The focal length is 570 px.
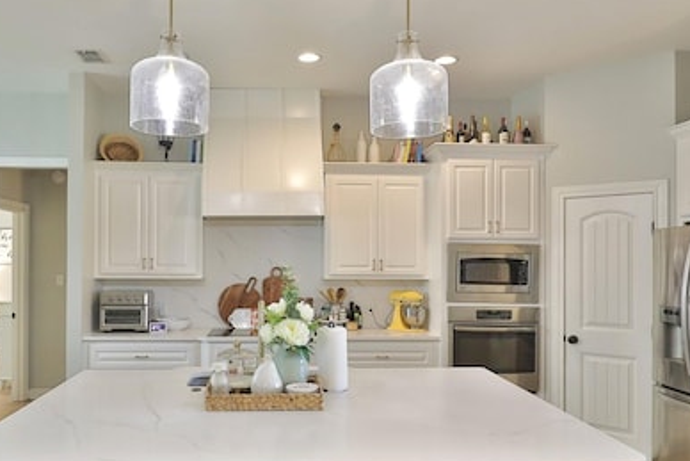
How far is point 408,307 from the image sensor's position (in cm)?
458

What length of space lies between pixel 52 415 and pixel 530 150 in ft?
12.0

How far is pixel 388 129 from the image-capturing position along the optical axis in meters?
2.22

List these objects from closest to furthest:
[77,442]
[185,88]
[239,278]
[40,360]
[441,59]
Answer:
1. [77,442]
2. [185,88]
3. [441,59]
4. [239,278]
5. [40,360]

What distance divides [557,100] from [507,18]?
1230 mm

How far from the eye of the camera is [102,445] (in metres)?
1.58

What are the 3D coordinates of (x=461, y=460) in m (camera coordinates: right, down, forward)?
(0.32, 0.63, 1.57)

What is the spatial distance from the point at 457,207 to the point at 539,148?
73 centimetres

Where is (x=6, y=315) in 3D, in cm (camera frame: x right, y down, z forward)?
(-347, 87, 544)

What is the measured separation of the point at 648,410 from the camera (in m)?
3.88

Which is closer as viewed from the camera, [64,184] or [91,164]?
[91,164]

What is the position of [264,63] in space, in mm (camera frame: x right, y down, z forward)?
(-560, -1133, 3871)

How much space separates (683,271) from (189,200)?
10.8 feet

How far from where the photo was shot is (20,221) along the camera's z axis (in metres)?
5.36

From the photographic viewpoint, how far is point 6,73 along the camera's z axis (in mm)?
3930

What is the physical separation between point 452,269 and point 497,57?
1510 mm

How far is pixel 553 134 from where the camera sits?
4357mm

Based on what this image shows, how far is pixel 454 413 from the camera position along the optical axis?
81.6 inches

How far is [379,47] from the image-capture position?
144 inches

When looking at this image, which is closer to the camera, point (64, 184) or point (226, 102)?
point (226, 102)

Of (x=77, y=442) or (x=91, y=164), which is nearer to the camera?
(x=77, y=442)

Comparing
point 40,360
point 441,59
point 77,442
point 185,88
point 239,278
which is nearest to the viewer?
point 77,442

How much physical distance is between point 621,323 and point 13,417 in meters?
3.70
